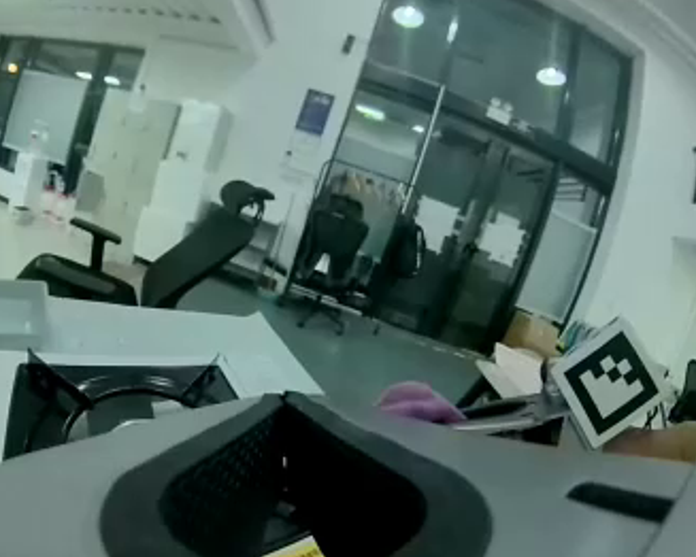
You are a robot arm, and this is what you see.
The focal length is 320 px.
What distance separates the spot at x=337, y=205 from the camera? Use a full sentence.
Looking through the camera, the spot at x=337, y=205 is about 2.63 metres away.
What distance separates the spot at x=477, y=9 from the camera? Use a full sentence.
Looking through the camera, the spot at x=477, y=9 is about 3.16 metres away.
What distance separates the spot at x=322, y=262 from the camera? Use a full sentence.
Looking through the camera, the spot at x=322, y=262 is about 2.74 metres away.
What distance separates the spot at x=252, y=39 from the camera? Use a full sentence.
Looking through the camera, the spot at x=252, y=39 is about 2.44 metres away.
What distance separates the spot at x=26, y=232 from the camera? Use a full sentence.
Looking through the camera, the spot at x=26, y=232 is about 2.31 metres away.
